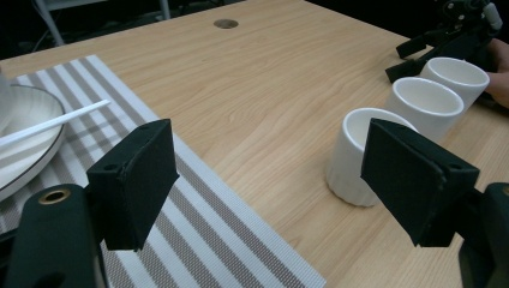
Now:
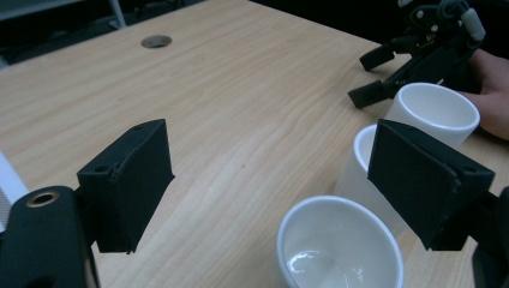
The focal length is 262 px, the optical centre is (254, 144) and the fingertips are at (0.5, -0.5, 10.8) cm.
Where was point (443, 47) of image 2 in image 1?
[467, 33]
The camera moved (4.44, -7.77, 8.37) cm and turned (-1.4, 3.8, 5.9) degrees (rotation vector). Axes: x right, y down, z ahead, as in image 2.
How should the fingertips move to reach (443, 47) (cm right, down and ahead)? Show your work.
Match in image 1: (467, 33)
Lens distortion: small
Corrected for the turn = (467, 33) rotated by (1.4, -3.8, -5.9) degrees = (430, 11)
Disparity in y = 11 - 47 = -36 px
Pixels from centre = 11 - 144 = -133 px
Depth = (focal length * move down - pixels from centre * move ahead) / disparity = (262 * (-7.77) - (-133) * 8.37) / (-36) = (-2035.74 - (-1113.21)) / (-36) = -922.53 / (-36) = 25.6 cm
Right of the camera ≈ 18.8 cm
Down from the camera ≈ -9.6 cm
Offset = (right, down, depth) - fingertips = (18.8, -9.6, 25.6) - (0.5, -0.5, 10.8) = (18.3, -9.1, 14.8) cm
Between the fingers? no
